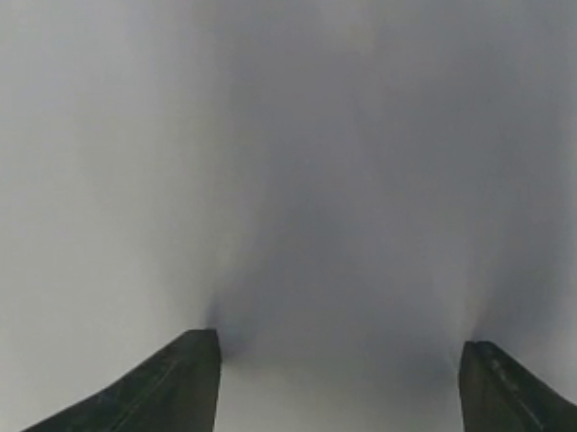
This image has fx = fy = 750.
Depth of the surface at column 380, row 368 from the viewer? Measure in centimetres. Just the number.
15.6

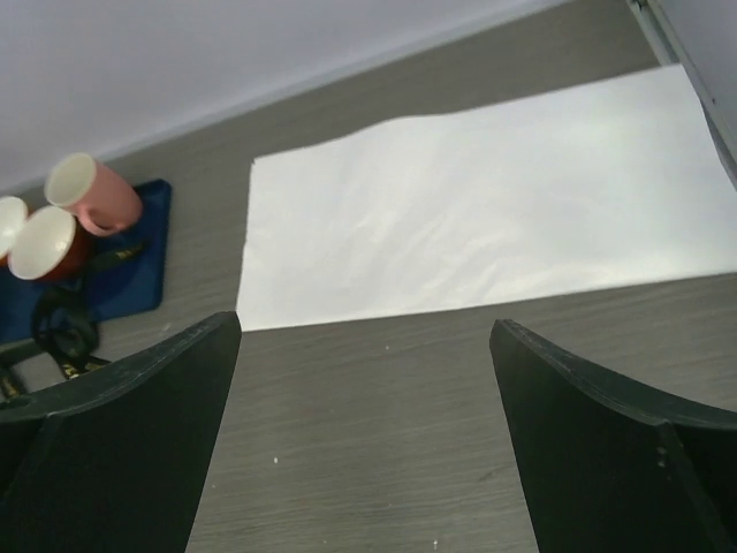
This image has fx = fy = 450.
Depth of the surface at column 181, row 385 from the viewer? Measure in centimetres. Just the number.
10.8

